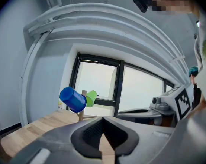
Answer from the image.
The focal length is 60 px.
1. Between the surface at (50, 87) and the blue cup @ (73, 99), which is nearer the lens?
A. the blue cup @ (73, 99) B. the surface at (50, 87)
A.
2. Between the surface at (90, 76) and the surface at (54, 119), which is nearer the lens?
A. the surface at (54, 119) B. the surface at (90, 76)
A.
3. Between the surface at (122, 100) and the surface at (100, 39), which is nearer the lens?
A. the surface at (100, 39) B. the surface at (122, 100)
A.
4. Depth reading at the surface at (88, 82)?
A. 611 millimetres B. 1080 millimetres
B.
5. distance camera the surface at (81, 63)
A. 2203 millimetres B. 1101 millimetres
B.
